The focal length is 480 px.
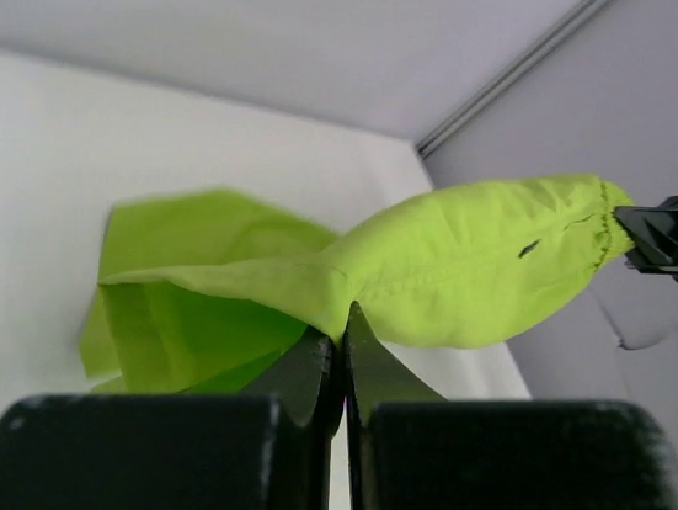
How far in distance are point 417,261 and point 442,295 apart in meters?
0.027

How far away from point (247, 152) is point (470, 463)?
715 millimetres

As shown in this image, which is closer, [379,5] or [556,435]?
[556,435]

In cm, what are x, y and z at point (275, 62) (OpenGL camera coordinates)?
(-9.6, 28.8, -71.4)

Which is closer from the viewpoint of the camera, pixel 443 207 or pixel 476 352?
pixel 443 207

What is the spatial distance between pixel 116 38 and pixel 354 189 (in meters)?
0.416

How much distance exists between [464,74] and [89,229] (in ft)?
2.341

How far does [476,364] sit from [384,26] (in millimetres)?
561

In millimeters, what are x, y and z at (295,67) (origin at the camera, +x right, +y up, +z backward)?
(-66, 290, -738)

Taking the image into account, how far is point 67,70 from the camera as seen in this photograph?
0.589 m

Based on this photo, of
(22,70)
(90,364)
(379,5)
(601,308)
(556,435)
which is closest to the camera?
(556,435)

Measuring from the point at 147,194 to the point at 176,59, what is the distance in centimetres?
20.8

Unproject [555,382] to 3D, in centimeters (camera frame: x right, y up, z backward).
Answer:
(40.6, -23.8, -89.4)

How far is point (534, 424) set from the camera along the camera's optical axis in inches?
1.30

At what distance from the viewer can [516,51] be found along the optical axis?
2.927 ft

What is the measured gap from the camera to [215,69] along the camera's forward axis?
689mm

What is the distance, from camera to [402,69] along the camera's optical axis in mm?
831

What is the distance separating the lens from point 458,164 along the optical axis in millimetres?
1049

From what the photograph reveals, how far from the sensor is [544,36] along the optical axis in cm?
87.4

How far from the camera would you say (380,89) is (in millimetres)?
861

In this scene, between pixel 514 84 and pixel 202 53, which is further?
pixel 514 84

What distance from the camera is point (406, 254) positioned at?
225 millimetres

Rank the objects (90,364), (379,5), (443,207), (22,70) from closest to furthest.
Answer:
(443,207) < (90,364) < (22,70) < (379,5)
